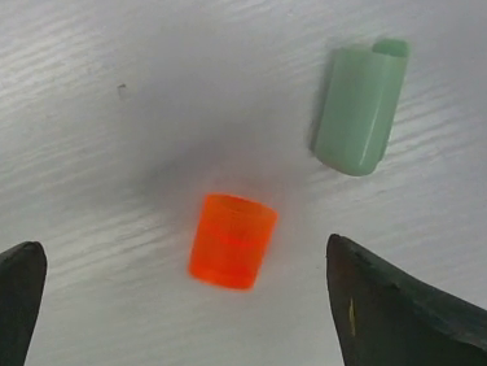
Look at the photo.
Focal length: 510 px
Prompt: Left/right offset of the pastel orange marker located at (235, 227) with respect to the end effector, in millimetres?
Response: 17 millimetres right

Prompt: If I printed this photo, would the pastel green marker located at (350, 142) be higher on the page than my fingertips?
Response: yes

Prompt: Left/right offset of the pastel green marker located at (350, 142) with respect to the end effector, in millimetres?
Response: 54 millimetres right

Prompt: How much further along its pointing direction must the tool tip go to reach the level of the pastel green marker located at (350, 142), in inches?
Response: approx. 1.4 inches

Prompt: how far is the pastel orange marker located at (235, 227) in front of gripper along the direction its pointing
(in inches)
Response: approx. 0.9 inches

